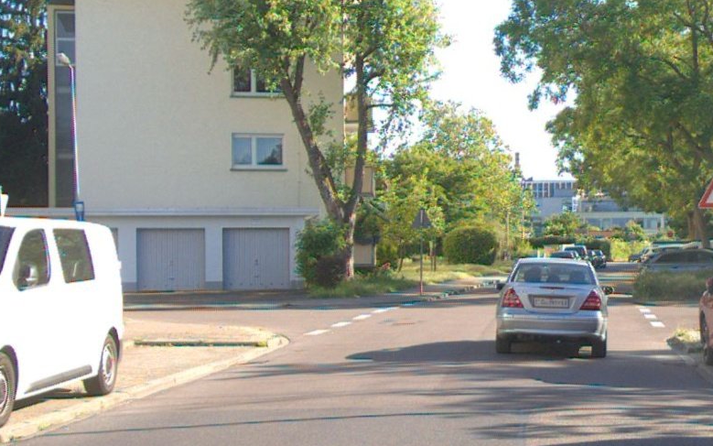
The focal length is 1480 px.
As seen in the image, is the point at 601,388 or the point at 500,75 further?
the point at 500,75

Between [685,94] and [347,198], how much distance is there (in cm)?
1457

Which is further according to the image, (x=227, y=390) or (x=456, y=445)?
(x=227, y=390)

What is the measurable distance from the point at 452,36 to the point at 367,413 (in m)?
43.6

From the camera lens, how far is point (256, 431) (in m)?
13.4

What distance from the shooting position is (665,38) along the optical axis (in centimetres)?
5389

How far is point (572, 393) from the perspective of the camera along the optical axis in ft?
53.7

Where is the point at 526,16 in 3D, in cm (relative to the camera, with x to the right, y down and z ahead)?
(554, -644, 4812)

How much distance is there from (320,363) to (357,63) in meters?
36.1

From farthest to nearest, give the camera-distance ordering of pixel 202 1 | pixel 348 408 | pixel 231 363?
pixel 202 1 > pixel 231 363 > pixel 348 408

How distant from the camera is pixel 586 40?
45.1 m

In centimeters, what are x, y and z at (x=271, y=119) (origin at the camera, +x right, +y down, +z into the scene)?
(-333, -390, 5976)

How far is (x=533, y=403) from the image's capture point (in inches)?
600

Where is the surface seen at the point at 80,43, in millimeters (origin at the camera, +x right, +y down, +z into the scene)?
(-10574, -6594, 59121)

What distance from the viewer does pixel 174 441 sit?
12.9 meters

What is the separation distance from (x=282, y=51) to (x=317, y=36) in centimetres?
152

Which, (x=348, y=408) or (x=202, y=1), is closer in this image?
(x=348, y=408)

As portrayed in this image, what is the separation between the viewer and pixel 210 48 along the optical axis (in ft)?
196

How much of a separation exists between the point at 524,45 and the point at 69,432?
35.9 metres

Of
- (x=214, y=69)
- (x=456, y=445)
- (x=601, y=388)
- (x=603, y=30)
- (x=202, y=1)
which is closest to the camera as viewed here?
(x=456, y=445)

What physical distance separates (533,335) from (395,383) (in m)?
3.84

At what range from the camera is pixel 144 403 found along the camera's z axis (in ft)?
55.3

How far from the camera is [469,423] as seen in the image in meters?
13.4
